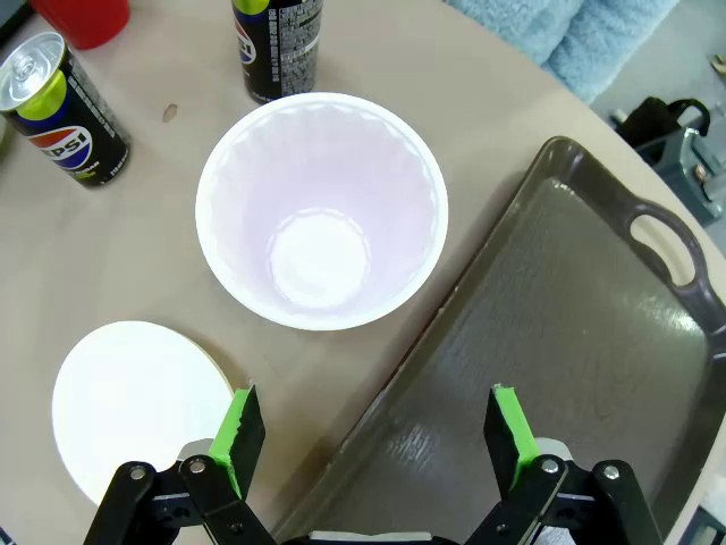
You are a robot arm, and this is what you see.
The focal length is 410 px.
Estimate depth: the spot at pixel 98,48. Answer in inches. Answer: 10.3 inches.
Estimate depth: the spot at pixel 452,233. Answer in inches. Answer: 10.6 inches.
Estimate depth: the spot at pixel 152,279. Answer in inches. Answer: 9.5 inches.
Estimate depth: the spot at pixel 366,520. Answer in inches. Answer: 9.0 inches.
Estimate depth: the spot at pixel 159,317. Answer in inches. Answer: 9.3 inches.
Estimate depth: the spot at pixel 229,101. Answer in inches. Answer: 10.5 inches.
